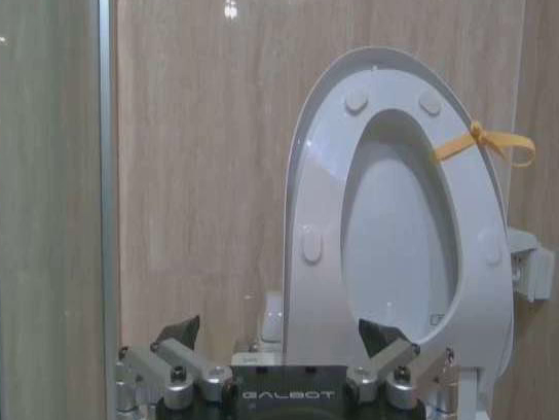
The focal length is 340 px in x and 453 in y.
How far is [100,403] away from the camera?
809 mm

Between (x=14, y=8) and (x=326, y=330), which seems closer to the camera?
(x=326, y=330)

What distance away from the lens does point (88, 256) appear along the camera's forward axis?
2.509ft

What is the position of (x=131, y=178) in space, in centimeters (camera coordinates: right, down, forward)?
(-37.3, -5.8, 82.6)

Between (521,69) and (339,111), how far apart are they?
2.070 ft

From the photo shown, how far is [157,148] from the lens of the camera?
2.716 ft

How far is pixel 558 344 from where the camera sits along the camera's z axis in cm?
76.7

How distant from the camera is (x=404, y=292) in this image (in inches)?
23.58

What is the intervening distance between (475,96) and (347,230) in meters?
0.540

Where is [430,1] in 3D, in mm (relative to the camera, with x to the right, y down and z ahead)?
(380, -394, 863)

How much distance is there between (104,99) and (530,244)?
1.018 metres

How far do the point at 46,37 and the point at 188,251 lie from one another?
492 mm

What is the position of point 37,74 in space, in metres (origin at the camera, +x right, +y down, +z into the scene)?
(-0.562, -0.235, 0.758)

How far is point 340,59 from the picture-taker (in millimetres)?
604

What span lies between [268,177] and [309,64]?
0.773 feet

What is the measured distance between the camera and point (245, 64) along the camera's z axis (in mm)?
835

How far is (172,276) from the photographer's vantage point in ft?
2.768

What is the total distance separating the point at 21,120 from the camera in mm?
752

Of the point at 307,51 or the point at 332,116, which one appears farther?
the point at 307,51

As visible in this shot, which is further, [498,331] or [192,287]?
[192,287]

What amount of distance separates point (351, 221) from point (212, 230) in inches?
15.49
